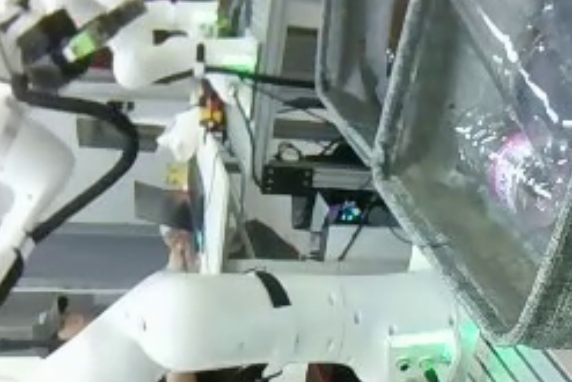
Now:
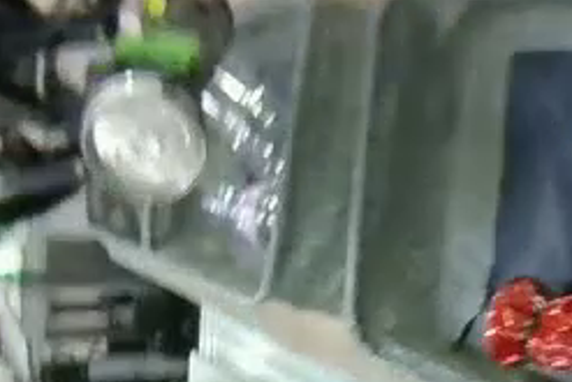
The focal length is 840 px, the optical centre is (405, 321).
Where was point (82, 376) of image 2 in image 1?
[305, 183]
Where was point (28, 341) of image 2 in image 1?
[254, 140]
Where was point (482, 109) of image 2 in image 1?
out of view
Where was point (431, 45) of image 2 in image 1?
out of view
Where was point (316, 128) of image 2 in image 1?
out of view
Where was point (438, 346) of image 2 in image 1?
out of view
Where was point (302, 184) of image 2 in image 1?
out of view
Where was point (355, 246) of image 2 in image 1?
out of view
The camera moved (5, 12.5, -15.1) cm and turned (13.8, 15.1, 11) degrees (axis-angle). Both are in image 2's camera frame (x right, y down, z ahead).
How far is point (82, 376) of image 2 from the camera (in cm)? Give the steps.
Same point in image 1: (305, 183)
Lens distortion: too large to triangulate
Estimated depth ≈ 263.1 cm
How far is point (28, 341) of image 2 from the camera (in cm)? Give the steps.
Same point in image 1: (254, 140)
Lens distortion: too large to triangulate
Estimated depth ≈ 251.7 cm
